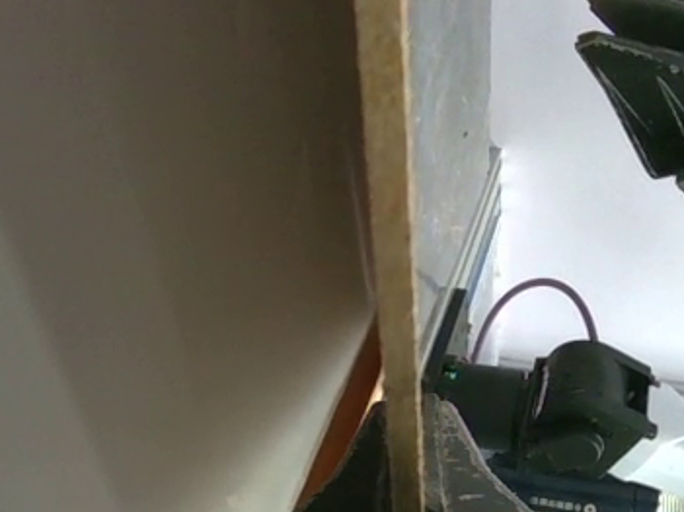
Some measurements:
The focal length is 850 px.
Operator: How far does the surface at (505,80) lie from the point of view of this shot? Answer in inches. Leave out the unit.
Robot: 30.7
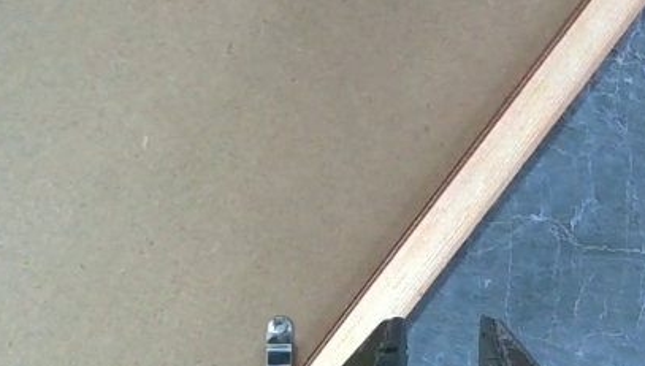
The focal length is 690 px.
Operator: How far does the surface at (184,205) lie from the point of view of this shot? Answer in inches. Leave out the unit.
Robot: 8.8
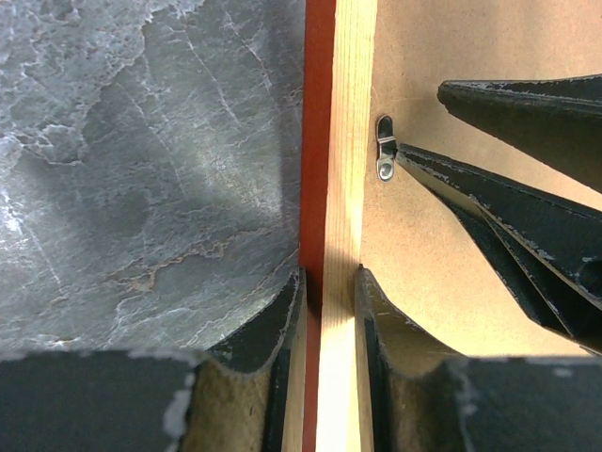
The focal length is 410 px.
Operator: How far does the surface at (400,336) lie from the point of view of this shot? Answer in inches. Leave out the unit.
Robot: 3.4
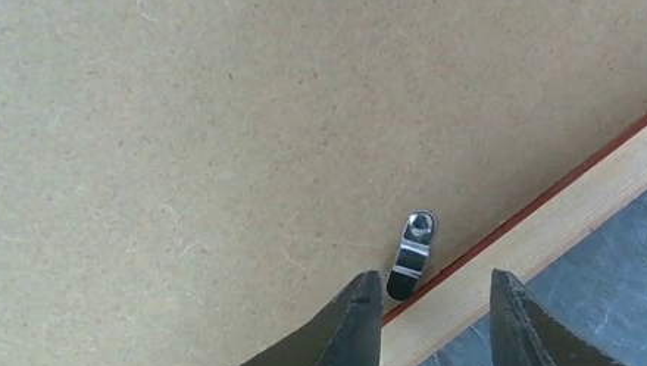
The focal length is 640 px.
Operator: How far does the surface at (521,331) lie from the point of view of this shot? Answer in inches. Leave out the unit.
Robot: 3.8
